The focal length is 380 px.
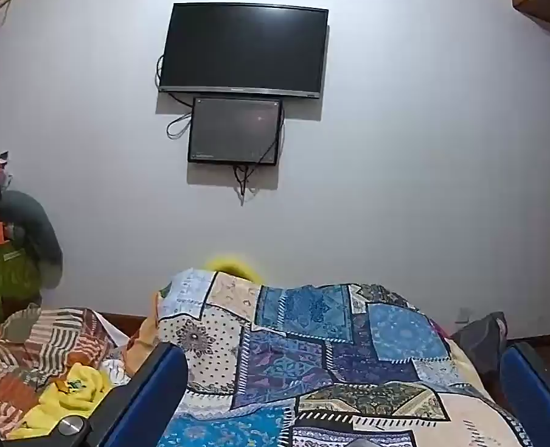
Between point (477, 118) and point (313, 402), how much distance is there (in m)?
1.681

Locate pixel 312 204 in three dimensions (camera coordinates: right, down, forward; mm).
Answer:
(169, -85, 1698)

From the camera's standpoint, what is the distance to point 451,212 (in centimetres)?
170.6

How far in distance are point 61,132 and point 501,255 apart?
7.853ft

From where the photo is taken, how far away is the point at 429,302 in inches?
69.96

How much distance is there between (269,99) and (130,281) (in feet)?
3.507

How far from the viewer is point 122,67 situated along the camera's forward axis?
5.280 ft

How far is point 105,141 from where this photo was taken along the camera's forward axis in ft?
5.419

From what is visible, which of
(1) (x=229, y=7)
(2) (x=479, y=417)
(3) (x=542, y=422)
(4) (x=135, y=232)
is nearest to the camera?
(3) (x=542, y=422)

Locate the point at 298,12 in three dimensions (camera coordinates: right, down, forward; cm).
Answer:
(6.8, -95.7, 151.1)

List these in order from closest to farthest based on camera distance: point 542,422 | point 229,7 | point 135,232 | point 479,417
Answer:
point 542,422 → point 479,417 → point 229,7 → point 135,232

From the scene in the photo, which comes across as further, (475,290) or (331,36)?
(475,290)

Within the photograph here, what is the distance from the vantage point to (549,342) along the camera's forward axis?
70.86 inches

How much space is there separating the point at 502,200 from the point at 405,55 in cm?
90.3

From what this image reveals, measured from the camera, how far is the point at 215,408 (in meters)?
0.629

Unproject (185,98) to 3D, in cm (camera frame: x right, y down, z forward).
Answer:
(-42.6, -56.8, 163.3)

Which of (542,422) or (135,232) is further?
(135,232)

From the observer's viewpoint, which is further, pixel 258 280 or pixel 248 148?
pixel 258 280

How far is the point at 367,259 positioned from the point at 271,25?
118.3 cm

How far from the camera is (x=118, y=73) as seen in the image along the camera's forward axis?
5.290 ft

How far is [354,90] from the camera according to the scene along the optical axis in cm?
162.8

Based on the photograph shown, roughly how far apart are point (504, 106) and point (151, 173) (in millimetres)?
1800

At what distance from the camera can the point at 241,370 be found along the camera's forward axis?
75.7 cm
